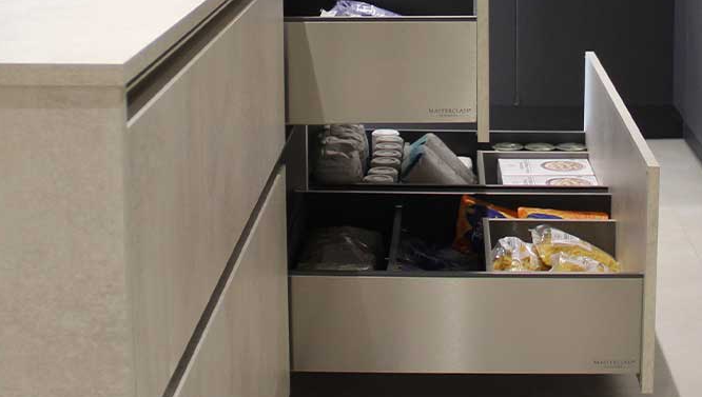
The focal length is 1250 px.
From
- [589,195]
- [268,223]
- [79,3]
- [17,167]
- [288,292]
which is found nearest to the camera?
[17,167]

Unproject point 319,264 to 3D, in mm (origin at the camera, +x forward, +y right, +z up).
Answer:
(2384, -59, -126)

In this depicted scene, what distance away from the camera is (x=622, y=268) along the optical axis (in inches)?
89.7

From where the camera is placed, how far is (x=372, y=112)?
2.11 metres

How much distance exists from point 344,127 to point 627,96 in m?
2.04

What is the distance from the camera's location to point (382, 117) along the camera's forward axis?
2116 millimetres

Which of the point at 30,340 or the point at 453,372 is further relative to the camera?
the point at 453,372

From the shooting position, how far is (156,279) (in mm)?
1068

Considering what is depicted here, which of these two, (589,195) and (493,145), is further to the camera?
(493,145)

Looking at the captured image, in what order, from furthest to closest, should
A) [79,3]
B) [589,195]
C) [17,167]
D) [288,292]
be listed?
[589,195] → [288,292] → [79,3] → [17,167]

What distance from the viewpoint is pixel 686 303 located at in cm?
287

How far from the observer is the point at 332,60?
6.83 ft

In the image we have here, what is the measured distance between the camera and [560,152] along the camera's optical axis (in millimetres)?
2940

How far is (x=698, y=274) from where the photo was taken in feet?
10.1

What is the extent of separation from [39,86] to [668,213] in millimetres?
2900

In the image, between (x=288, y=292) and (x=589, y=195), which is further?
(x=589, y=195)

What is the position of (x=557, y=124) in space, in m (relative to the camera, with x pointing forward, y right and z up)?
(4.68, 0.77, 0.28)

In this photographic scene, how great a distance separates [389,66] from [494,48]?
8.54 ft

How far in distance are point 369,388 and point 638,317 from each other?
1.99ft

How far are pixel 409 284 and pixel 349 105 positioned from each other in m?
0.32

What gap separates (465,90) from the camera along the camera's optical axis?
2089 millimetres

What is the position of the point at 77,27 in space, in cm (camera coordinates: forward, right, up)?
(106, -23, 14)

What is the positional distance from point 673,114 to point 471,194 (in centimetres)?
223
